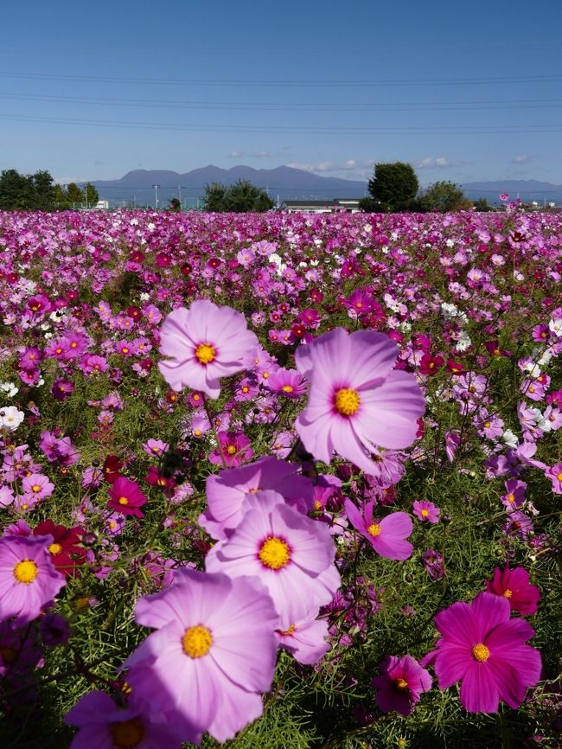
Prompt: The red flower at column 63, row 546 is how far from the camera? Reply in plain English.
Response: About 61.9 cm from the camera.

